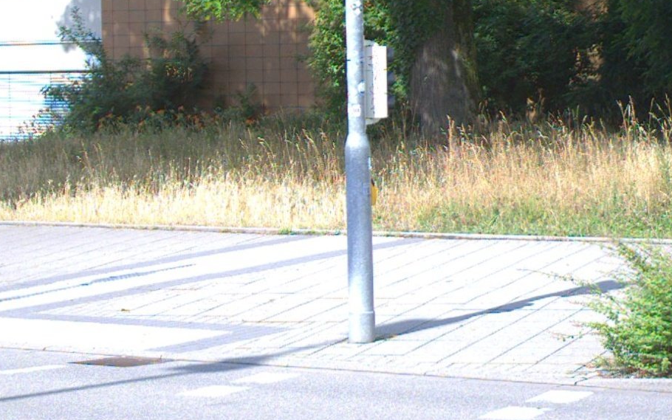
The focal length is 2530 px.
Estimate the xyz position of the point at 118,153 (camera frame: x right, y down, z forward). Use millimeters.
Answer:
(-2796, -728, 32479)

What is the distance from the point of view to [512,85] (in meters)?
36.4

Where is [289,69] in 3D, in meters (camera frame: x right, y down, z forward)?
(-0.75, -2.26, 40.76)

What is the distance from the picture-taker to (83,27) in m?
42.5

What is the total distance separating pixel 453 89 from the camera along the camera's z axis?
29813mm

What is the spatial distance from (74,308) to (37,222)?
720 cm

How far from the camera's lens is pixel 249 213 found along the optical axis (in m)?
24.7

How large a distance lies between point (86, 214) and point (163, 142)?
755cm

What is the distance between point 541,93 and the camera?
120ft

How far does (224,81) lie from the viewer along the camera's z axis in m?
41.2

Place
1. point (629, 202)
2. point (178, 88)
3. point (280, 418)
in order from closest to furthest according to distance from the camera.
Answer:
point (280, 418), point (629, 202), point (178, 88)

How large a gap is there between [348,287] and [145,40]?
23.3 meters

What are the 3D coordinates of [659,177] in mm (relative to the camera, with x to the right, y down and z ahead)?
(2968, -294, 23207)

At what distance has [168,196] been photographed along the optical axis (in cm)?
2548

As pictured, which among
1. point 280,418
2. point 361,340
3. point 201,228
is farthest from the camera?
point 201,228

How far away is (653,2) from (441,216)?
9.25 m

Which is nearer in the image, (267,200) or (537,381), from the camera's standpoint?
(537,381)

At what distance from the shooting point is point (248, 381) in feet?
47.3

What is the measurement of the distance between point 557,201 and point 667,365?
29.3ft

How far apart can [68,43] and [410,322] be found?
86.9ft

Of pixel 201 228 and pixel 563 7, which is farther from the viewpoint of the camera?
pixel 563 7

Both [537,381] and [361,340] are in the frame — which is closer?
[537,381]

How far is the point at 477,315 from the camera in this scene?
17.1 meters
